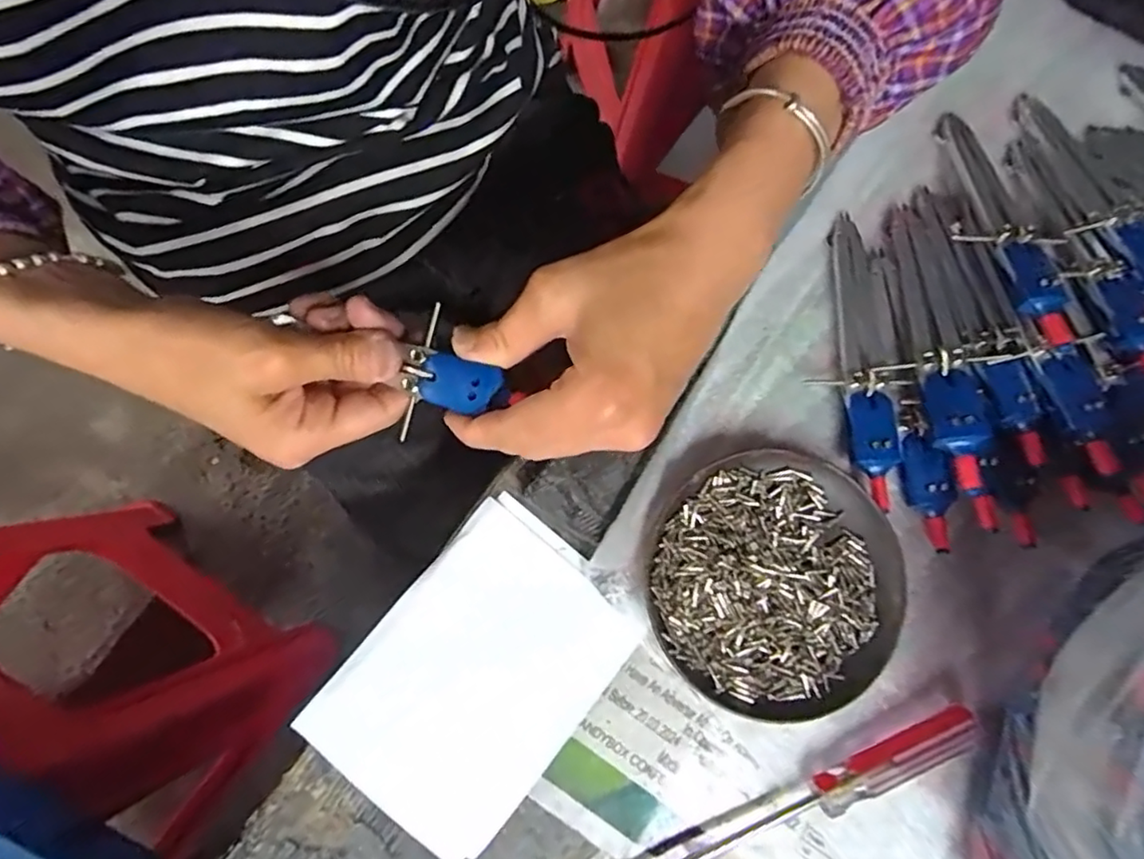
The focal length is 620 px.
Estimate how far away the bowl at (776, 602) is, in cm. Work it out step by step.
Edge pixels: (779, 448), (779, 724)
True size ≈ 12.7 cm
Size in the image = 724 − 448 = 276 px
Distance from the camera = focal length × true size / size in the image = 620 × 12.7 / 276 = 28.5 cm
